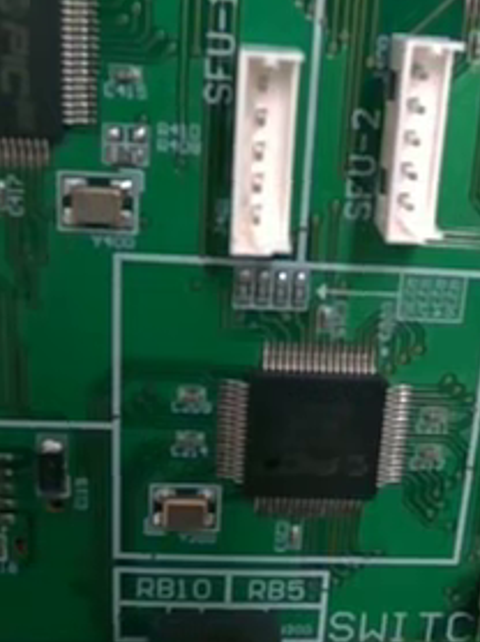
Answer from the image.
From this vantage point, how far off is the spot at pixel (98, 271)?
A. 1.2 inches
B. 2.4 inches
B
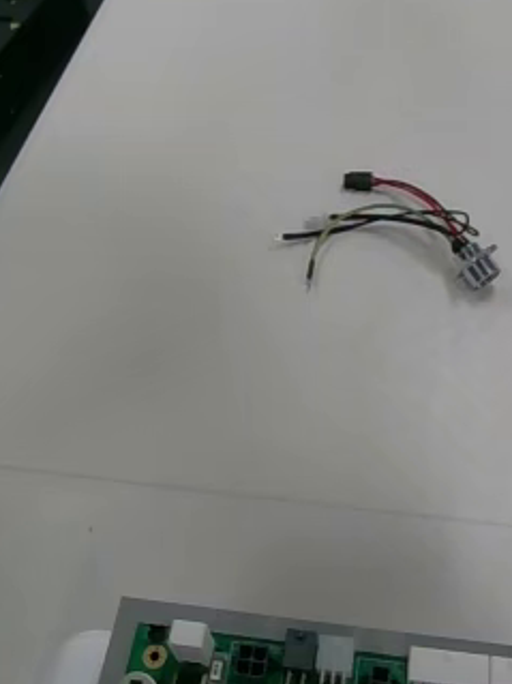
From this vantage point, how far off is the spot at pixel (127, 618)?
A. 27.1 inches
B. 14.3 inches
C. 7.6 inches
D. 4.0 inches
B
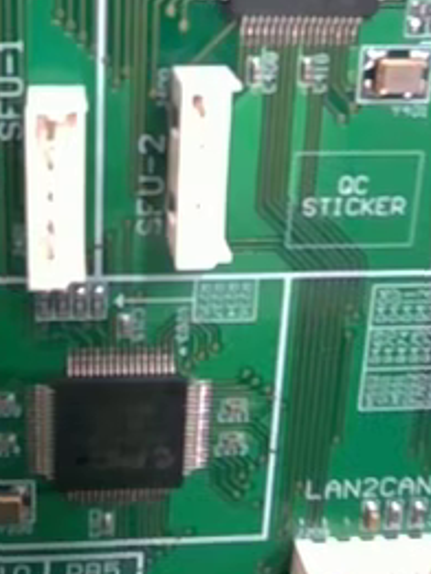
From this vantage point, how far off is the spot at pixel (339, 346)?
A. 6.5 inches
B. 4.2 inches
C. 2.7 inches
C
